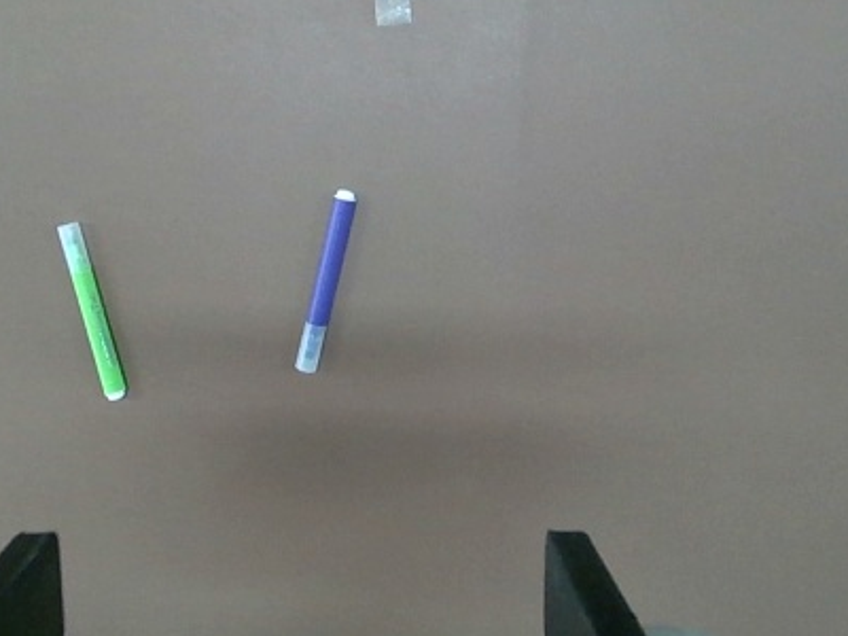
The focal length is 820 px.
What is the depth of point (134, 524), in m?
0.618
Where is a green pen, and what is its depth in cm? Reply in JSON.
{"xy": [68, 232], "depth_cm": 58.9}
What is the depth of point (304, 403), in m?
0.598
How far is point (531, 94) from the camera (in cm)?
56.3
